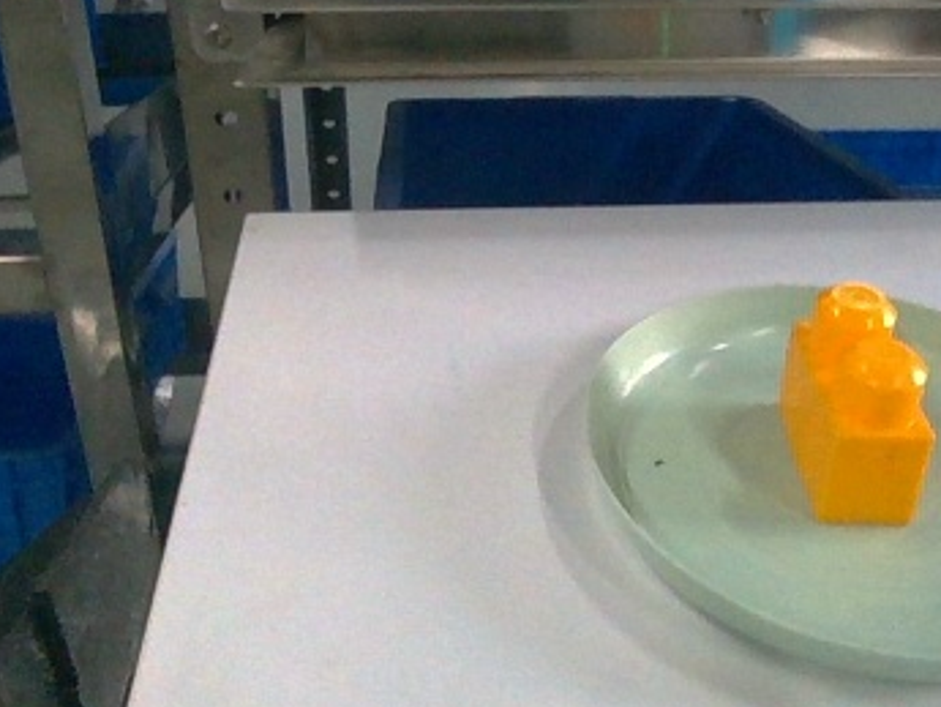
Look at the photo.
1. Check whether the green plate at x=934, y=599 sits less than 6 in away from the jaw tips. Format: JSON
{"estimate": false}
